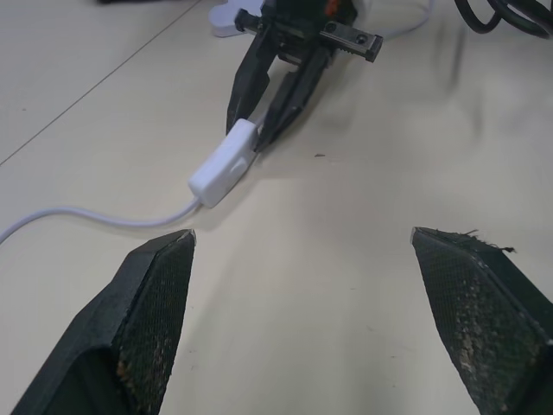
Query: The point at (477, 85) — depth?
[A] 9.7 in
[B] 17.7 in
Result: [A]
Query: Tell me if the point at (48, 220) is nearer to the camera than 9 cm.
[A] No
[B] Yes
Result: [A]
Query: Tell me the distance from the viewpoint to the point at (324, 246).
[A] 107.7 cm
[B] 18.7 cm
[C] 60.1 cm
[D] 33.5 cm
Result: [B]
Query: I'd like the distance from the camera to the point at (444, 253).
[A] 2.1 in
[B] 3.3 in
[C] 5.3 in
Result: [B]
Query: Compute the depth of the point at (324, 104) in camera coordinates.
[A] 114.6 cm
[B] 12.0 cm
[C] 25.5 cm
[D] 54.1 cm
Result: [C]
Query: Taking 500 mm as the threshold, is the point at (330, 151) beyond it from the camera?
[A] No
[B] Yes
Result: [A]
